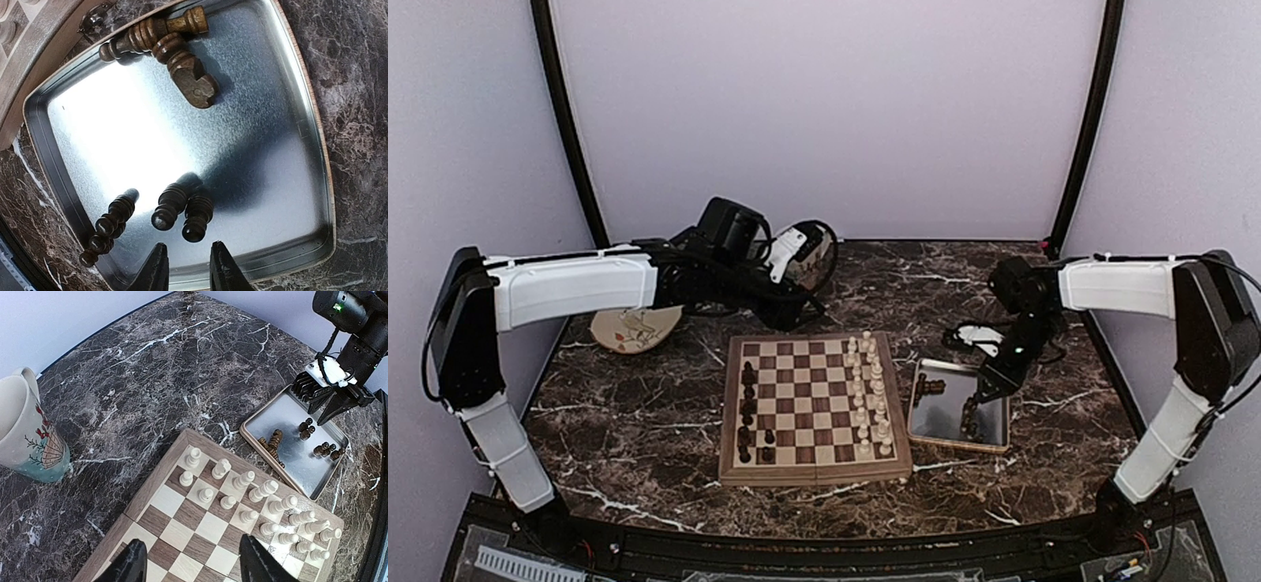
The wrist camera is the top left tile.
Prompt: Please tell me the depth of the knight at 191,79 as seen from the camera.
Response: 8.9 cm

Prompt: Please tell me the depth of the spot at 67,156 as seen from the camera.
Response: 12.8 cm

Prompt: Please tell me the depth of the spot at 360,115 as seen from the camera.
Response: 9.1 cm

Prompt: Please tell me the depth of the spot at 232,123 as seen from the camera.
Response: 10.5 cm

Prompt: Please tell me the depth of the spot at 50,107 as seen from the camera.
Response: 12.2 cm

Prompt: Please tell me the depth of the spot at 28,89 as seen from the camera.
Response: 10.6 cm

